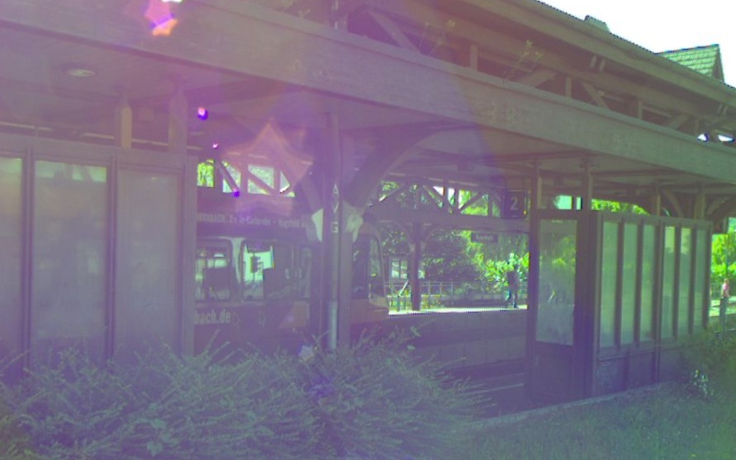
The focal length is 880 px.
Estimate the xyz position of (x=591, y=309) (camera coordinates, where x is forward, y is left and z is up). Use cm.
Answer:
(1081, -262, -93)

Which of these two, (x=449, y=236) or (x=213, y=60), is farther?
(x=449, y=236)

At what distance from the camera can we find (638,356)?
1173 centimetres

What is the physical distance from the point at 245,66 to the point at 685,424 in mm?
5446

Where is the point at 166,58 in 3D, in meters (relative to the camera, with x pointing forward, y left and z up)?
(5.36, 1.25, 1.02)

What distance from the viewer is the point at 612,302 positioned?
1100 centimetres

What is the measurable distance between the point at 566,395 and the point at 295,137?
4.51 m

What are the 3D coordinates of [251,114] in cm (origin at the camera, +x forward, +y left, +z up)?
(815, 109, 103)

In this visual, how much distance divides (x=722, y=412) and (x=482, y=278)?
107ft

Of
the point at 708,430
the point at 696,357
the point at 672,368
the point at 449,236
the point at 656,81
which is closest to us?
the point at 708,430

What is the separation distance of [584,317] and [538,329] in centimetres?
62

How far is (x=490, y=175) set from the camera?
1375 centimetres

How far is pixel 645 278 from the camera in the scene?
1170 cm

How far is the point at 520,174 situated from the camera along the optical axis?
44.0ft

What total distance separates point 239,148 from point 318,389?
510 cm

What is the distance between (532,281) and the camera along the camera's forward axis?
37.0ft

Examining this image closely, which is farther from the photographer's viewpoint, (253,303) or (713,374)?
(253,303)

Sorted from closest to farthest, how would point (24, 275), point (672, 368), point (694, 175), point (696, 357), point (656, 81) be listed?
point (24, 275), point (696, 357), point (672, 368), point (694, 175), point (656, 81)

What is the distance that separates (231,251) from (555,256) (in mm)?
8819

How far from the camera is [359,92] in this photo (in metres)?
6.58

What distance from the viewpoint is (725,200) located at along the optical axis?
1664 centimetres

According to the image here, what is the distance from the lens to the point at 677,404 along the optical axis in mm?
9746

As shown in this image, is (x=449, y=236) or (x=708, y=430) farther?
(x=449, y=236)
